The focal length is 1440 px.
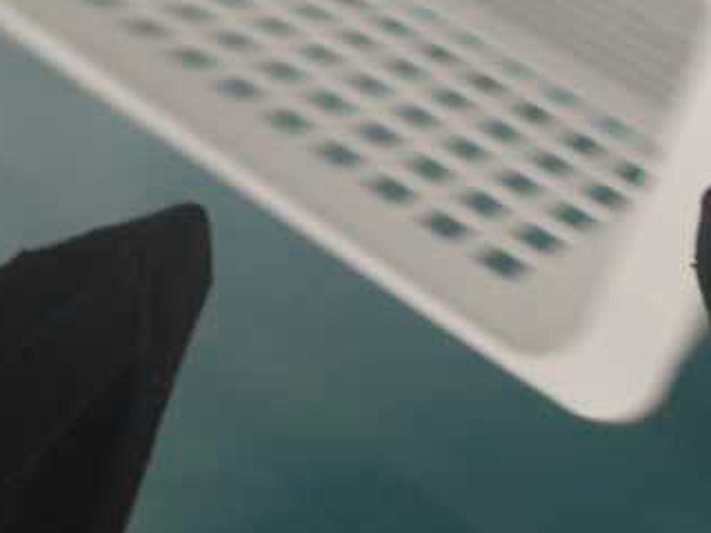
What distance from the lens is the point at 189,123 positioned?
32.4cm

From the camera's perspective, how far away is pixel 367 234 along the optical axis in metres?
0.305

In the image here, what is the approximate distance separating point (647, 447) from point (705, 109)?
0.580ft

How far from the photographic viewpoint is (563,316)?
29.9cm

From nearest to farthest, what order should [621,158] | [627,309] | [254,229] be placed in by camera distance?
[627,309] < [621,158] < [254,229]

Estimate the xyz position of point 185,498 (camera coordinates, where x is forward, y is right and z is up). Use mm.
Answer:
(553, -64, -88)

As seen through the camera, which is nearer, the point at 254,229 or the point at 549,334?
the point at 549,334

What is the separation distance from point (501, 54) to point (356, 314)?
12.0cm

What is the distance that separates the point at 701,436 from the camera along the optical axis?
40.9 centimetres

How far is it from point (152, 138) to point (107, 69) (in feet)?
0.579

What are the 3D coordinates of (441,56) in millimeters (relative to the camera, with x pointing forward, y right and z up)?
(382, 23, 56)

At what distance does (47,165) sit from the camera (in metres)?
0.547

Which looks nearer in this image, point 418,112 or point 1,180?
point 418,112

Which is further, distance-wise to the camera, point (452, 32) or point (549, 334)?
point (452, 32)

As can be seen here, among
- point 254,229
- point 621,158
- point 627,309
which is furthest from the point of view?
point 254,229

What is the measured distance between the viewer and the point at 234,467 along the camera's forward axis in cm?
53.1

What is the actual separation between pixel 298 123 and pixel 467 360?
0.463ft

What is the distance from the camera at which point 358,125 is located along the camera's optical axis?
0.343 metres

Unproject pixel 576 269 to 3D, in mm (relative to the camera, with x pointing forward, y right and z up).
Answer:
(318, 49, -1)

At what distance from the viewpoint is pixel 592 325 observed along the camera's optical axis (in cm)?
28.4

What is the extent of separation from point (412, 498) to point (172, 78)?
19.8 centimetres

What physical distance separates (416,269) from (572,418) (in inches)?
5.96

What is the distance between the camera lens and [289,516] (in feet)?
1.709
